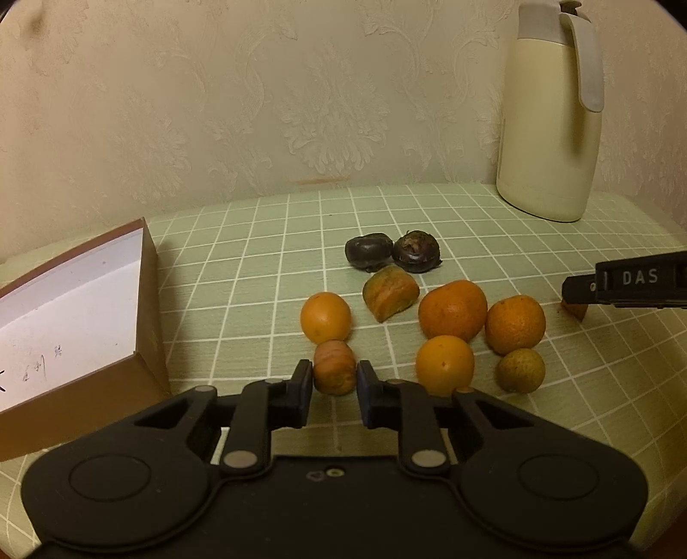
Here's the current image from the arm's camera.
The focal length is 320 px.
<question>Estimate the distance between the camera and the empty box at (77, 301).</question>
<answer>9.8in</answer>
<question>Kindly provide the distance between point (515, 195) and the empty box at (77, 301).</question>
<answer>20.0in</answer>
<question>Give me the depth of point (155, 208).</question>
<answer>15.9in</answer>
<question>For this image, determine the depth of point (304, 31).</question>
<answer>11.3in</answer>
<question>Distance of point (515, 195) from the lens?</question>
<answer>13.1in</answer>
<question>Please tell me the depth of point (364, 311) as seen from the camera.</question>
<answer>8.7in</answer>
<question>the depth at point (110, 98)?</question>
<answer>11.5in</answer>
<question>Could you work out the distance between point (365, 32) and point (364, 311)?</question>
<answer>13.2in</answer>
